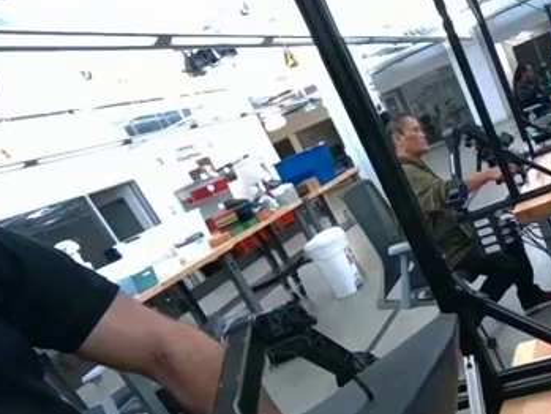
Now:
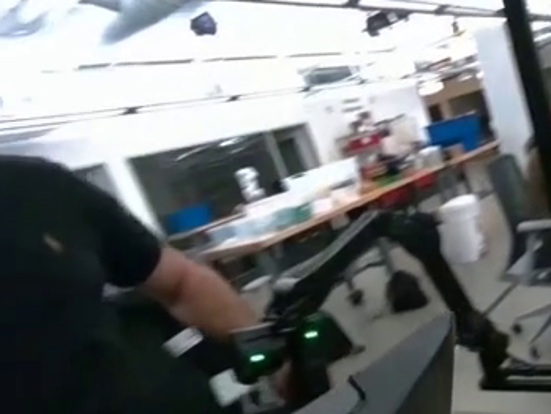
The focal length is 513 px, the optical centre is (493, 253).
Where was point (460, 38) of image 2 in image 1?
[296, 69]
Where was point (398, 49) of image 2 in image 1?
[230, 87]
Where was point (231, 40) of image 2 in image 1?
[17, 96]
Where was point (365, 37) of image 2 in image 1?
[186, 78]
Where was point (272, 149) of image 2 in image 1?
[95, 214]
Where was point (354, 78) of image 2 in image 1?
[184, 123]
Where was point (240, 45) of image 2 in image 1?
[31, 101]
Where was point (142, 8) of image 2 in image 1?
out of view
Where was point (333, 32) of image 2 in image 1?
[148, 76]
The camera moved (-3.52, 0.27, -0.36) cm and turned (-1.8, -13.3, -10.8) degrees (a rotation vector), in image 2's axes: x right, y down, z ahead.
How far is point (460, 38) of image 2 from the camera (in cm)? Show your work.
In image 1: (296, 69)
Lens distortion: small
Corrected for the turn = (296, 69) rotated by (1.8, 13.3, 10.8) degrees = (458, 39)
Shift in x = 458 − 460 = -2 px, too small to triangulate
Depth by eye ≈ 578.6 cm
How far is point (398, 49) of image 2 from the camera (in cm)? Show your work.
In image 1: (230, 87)
Lens distortion: small
Corrected for the turn = (230, 87) rotated by (1.8, 13.3, 10.8) degrees = (398, 50)
Shift in y = 50 − 49 = 1 px, too small to triangulate
Depth by eye ≈ 562.3 cm
